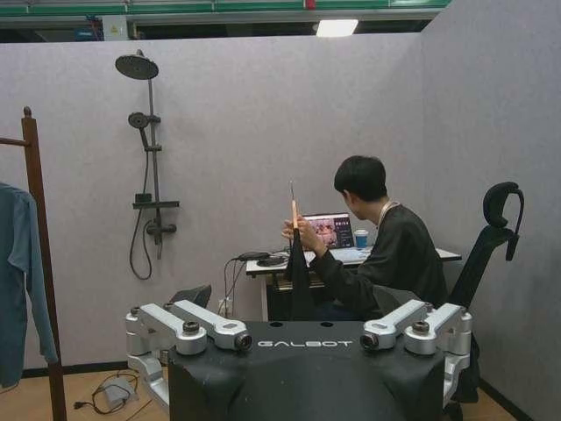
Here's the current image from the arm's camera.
straight-line distance the spot at pixel (478, 26) to the spot at pixel (36, 185) (centimetres)	223
straight-line distance the spot at pixel (156, 18) to the spot at pixel (195, 85) (centimetres)	219
straight-line distance the spot at pixel (477, 101) to the spot at pixel (450, 95) (centimetres)	26
